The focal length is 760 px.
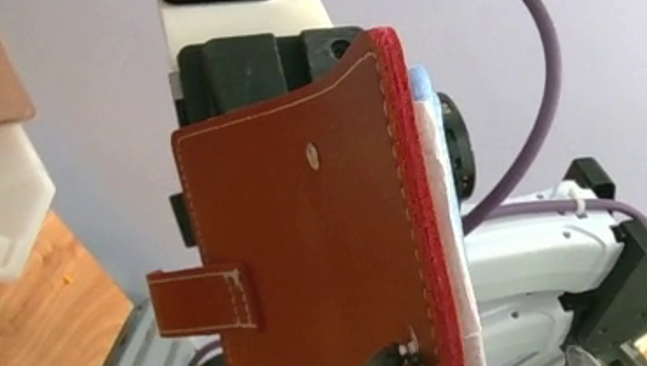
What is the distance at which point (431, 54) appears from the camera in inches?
29.70

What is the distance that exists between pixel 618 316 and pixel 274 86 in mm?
347

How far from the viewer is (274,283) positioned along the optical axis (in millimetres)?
177

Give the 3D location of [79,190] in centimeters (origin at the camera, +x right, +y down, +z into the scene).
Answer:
(-22.4, 1.1, 77.9)

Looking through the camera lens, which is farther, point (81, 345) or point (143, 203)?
point (143, 203)

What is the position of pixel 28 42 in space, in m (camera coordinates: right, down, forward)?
(-0.251, -0.119, 0.750)

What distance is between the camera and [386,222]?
5.21 inches

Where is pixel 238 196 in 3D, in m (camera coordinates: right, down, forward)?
(-0.019, 0.004, 0.187)

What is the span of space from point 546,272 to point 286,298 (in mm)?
310

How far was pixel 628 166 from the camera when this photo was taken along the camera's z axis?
78.7 cm

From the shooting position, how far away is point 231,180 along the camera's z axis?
19.0 cm

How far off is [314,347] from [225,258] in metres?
0.040

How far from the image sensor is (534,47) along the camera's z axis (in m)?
0.755

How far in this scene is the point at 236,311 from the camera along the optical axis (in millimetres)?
188

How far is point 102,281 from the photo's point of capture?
728 millimetres

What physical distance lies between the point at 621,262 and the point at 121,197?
1.634 feet

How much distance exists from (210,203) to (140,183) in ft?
1.960

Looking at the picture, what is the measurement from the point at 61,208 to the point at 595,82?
1.768 ft

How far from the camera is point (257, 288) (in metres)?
0.185
